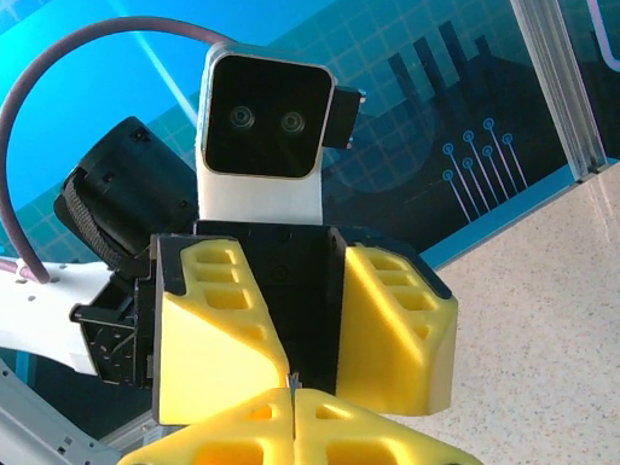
- How far does the camera sit from the surface at (x=526, y=249)?
[A] 45.5cm [B] 67.0cm
- [B]
- What's the z-distance of the surface at (x=490, y=1) from the camera?
[A] 69.8cm [B] 32.5cm
- [A]
- Does the camera see the surface at (x=378, y=317) from a shorter distance than the surface at (x=504, y=77)?
[A] No [B] Yes
- [B]
- Tell me the distance between the camera and the surface at (x=378, y=275).
[A] 14.9cm [B] 3.9cm [C] 2.0cm [D] 7.6cm
- [A]
- Please report the distance between the lens and the surface at (x=73, y=343).
[A] 48.4cm [B] 28.7cm
- [B]
- Depth of the surface at (x=470, y=400) from the viewer?
[A] 51.3cm [B] 93.4cm [C] 28.1cm
- [A]
